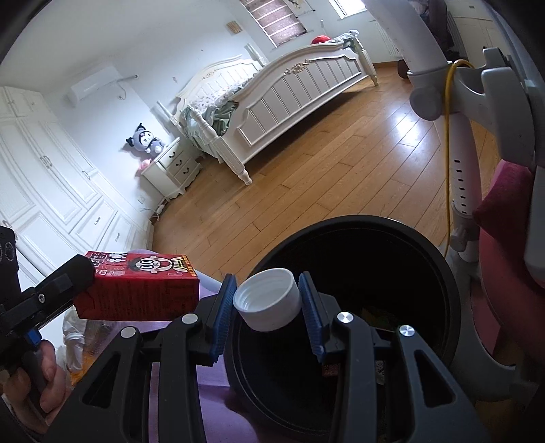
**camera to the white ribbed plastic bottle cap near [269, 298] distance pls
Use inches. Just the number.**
4.0

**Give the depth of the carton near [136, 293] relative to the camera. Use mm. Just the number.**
99

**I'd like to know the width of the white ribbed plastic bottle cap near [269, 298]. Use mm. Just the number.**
32

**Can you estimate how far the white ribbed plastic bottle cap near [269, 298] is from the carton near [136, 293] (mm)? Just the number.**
76

